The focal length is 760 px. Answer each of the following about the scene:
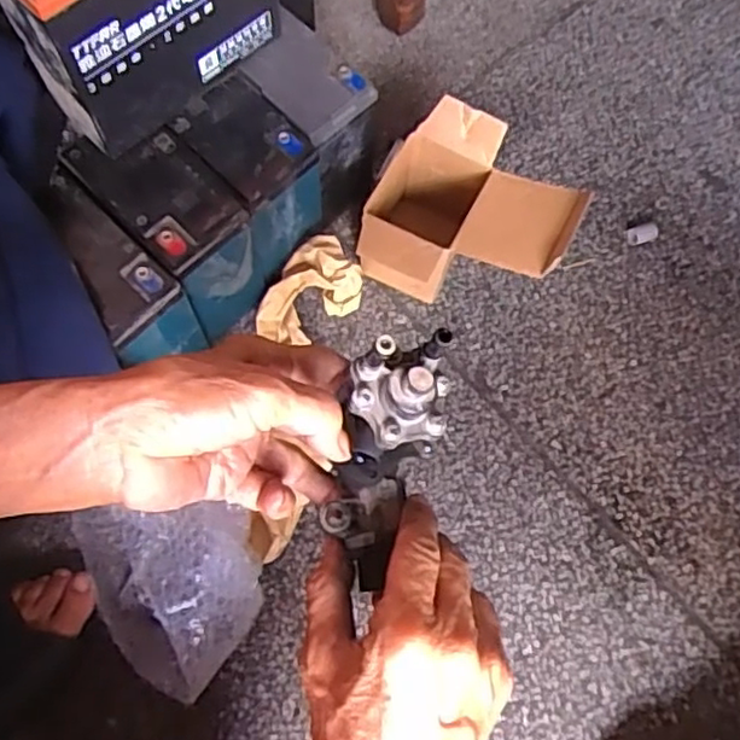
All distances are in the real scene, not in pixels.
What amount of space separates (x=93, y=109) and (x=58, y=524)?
356 mm

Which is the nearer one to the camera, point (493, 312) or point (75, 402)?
point (75, 402)

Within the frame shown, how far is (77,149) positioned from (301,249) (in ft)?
0.67

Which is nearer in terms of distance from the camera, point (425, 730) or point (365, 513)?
point (425, 730)

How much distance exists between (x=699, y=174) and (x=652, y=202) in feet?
0.20

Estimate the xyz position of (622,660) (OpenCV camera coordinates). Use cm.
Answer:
(20.2, 23.1, 64.3)

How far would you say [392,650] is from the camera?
302 mm

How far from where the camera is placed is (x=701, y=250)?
2.512 ft

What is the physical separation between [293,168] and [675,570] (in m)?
0.46

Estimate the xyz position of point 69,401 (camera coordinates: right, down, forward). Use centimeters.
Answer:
(-11.8, 1.2, 29.7)

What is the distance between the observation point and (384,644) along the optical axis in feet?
1.00

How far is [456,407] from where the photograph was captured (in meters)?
0.71

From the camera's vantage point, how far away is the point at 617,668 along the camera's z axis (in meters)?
0.64

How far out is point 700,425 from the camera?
70.7 centimetres

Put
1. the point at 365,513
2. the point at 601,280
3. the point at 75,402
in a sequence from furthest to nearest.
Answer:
the point at 601,280
the point at 365,513
the point at 75,402

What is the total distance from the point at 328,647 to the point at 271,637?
1.074 ft

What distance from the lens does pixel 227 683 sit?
2.076 ft

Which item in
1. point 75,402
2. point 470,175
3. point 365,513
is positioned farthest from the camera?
point 470,175

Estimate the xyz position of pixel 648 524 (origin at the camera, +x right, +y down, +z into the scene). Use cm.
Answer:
(23.8, 13.0, 67.7)

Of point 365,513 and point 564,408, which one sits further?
point 564,408

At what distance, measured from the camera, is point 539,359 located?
724mm

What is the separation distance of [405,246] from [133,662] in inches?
15.43

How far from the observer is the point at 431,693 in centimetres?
30.6
